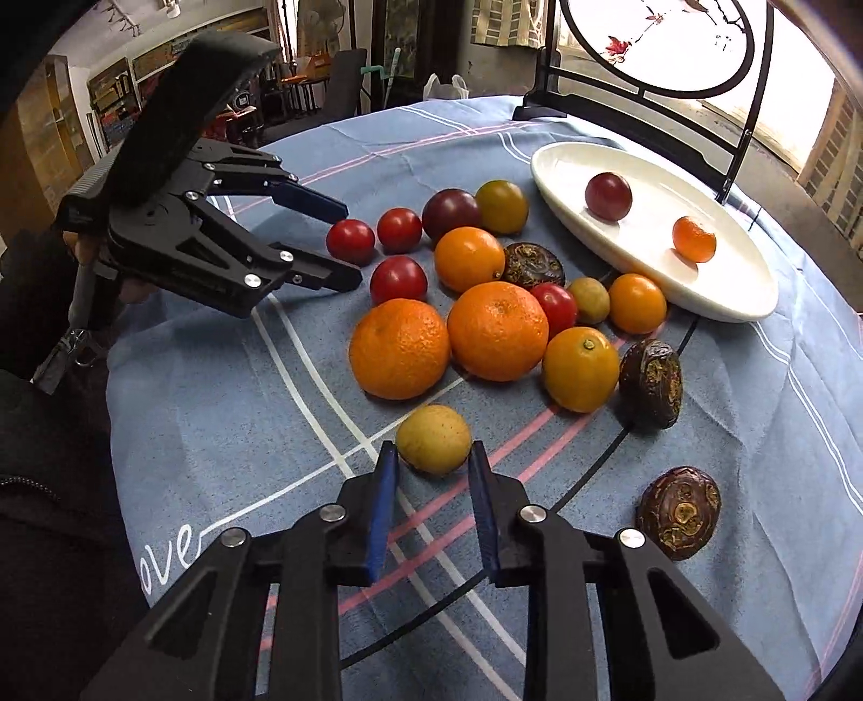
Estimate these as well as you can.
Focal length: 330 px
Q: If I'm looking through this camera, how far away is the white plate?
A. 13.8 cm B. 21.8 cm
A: B
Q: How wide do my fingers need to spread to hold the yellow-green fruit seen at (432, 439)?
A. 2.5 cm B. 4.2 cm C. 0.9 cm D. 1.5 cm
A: A
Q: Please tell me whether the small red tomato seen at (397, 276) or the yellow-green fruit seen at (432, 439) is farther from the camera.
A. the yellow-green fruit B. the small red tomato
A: B
